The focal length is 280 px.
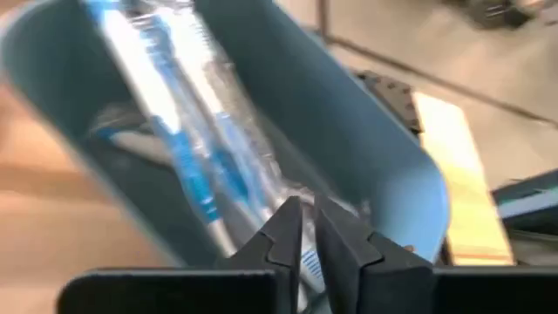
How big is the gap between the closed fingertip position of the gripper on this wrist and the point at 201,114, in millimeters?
76

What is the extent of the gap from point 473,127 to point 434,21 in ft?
4.07

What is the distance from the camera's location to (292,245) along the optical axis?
0.07 metres

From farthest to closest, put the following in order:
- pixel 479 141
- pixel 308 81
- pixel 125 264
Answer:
pixel 479 141 > pixel 308 81 > pixel 125 264

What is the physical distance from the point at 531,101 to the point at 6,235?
3.80m

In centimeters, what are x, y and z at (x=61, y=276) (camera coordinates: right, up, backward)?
(-11.4, -6.1, -14.3)

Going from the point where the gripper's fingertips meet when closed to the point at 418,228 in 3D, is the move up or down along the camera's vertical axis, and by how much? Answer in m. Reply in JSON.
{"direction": "down", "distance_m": 0.024}

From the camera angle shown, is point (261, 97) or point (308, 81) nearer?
point (308, 81)

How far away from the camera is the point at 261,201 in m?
0.15

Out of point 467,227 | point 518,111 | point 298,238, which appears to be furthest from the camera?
point 518,111

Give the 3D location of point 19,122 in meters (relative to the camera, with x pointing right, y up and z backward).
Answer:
(-0.155, 0.020, -0.163)

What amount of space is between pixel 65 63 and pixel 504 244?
39.7cm

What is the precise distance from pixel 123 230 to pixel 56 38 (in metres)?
0.10

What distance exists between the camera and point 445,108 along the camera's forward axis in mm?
352

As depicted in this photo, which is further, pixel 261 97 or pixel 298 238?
pixel 261 97

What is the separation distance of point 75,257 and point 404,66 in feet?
7.63

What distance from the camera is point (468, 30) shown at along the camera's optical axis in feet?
9.77

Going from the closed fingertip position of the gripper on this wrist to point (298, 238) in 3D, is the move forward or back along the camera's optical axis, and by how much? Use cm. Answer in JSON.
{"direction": "back", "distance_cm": 3.6}

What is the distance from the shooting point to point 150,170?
18.1 centimetres

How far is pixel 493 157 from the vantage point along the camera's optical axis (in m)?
2.06

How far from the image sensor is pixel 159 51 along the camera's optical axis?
0.464ft

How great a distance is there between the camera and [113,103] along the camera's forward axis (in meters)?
0.19

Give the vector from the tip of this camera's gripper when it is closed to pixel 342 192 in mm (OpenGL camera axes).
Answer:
(34, -9, -112)

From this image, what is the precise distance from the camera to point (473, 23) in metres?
3.14

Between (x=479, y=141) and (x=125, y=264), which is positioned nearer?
(x=125, y=264)

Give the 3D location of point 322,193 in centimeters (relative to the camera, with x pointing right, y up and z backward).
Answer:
(2.8, -2.7, -21.8)

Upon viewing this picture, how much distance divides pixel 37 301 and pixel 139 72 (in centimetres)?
12.0
